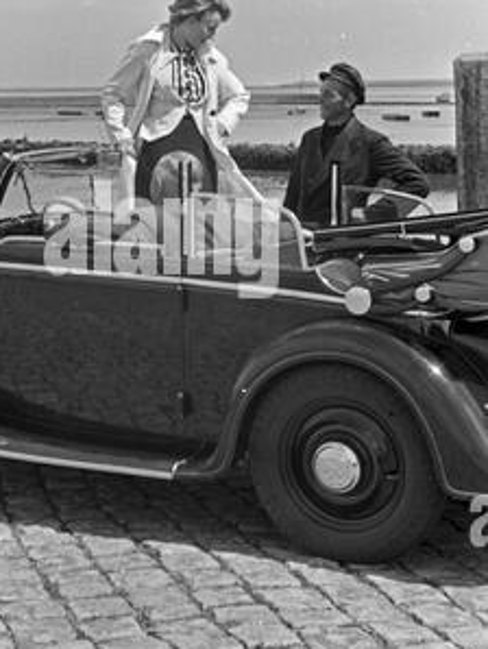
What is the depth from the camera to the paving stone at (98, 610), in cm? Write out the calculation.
Edge pixels: (72, 609), (130, 608)
True span parallel to the image plane ~ 17.9 cm
Apparent span = sqrt((130 - 72)**2 + (609 - 608)**2) = 58 px
Focal length ~ 1360 px
Distance = focal length * true span / apparent span = 1360 * 17.9 / 58 = 419.7 cm
